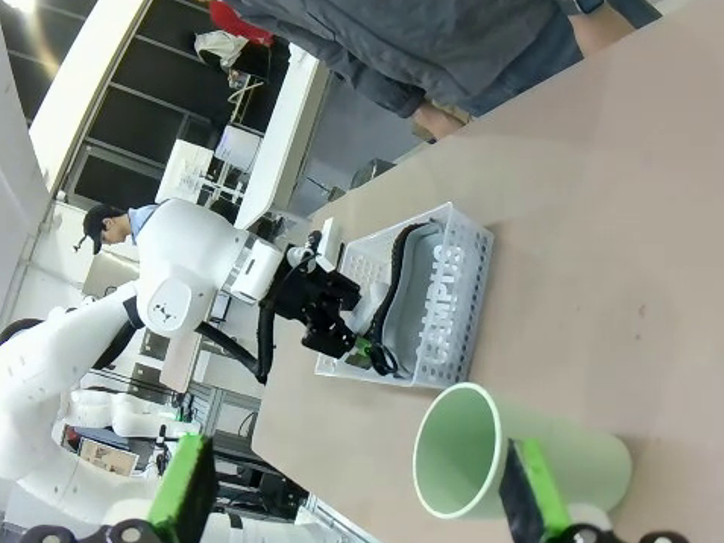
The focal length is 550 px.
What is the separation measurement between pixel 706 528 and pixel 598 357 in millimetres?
200

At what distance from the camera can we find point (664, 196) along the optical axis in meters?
0.447

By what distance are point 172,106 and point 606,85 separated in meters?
5.633

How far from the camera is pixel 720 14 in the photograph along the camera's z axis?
0.397 m

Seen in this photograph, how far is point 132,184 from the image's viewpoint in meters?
5.459

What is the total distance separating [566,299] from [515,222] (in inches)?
6.37

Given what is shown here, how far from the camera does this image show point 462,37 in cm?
68.6

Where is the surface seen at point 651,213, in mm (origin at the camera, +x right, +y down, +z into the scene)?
(266, -54, 459)

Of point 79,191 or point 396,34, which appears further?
point 79,191

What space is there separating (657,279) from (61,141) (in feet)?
18.925

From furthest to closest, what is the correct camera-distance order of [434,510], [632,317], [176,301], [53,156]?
[53,156] → [176,301] → [632,317] → [434,510]

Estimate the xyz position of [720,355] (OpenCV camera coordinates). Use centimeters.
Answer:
(26.9, 6.0, 35.1)

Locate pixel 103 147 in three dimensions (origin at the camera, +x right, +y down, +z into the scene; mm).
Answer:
(-2697, -1327, 5309)

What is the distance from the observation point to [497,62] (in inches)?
28.22

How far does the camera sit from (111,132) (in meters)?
5.326

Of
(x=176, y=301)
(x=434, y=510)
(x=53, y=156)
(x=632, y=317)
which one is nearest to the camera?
(x=434, y=510)

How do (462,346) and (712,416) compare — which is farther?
(462,346)

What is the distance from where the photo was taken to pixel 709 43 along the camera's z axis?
411 millimetres

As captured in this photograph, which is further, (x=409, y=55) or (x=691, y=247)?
(x=409, y=55)

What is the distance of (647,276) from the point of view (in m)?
0.448

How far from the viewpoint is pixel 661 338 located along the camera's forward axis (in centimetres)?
41.6

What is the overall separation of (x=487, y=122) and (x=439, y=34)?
0.586ft

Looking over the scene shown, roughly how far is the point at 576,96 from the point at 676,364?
1.162ft
